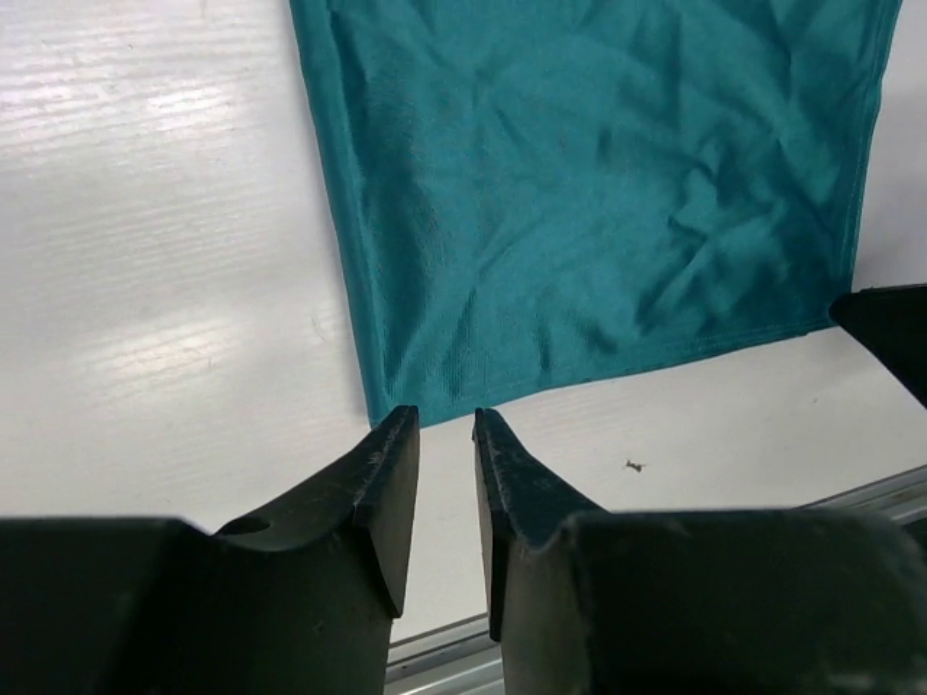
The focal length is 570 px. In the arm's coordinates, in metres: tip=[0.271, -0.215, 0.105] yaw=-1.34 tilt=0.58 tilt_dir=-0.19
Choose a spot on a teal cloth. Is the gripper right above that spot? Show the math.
Teal cloth: pixel (584, 188)
Spot straight below the gripper: (397, 322)
Error right in the picture ≈ 0.081 m
Error up in the picture ≈ 0.049 m
Picture right, in the arm's axes = (cos(yaw), sin(yaw)) = (cos(-1.34), sin(-1.34)) = (0.229, -0.973)
Picture up, in the arm's axes = (-sin(yaw), cos(yaw)) = (0.973, 0.229)
Move = error right × picture right + error up × picture up = 0.081 × (0.229, -0.973) + 0.049 × (0.973, 0.229) = (0.066, -0.068) m
New position = tip + move = (0.271, -0.215) + (0.066, -0.068) = (0.337, -0.283) m
Length of the move = √(0.066² + (-0.068)²) = 0.095 m
Lined up (within 0.02 m)? 0.095 ≥ 0.02, so no
